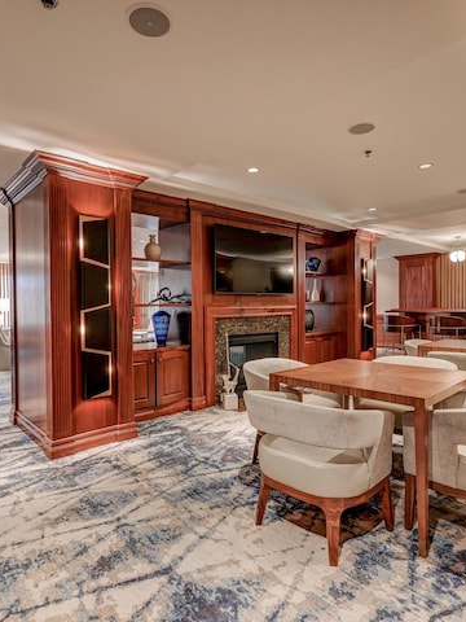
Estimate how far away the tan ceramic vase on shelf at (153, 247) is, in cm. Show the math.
Edges: (152, 233), (152, 261)
True size ≈ 30.8 cm
Apparent size = 261 − 233 = 28 px
Focal length ≈ 400 px
Depth = focal length × true size ÷ apparent size = 400 × 30.8 ÷ 28 = 440.0 cm
